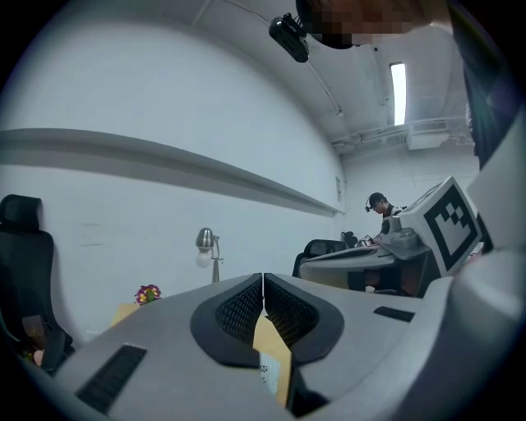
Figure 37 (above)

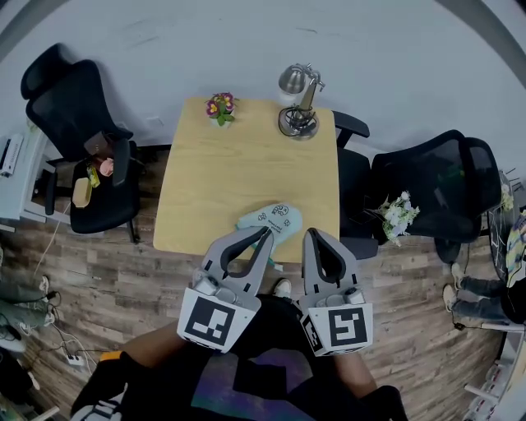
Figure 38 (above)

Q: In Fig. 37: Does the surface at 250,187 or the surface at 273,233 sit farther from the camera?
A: It's the surface at 273,233.
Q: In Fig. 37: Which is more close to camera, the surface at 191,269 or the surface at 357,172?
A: The surface at 191,269 sits closer.
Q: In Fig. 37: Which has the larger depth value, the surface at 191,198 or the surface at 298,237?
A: The surface at 298,237.
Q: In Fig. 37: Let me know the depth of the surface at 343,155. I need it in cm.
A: The depth is 315.9cm.
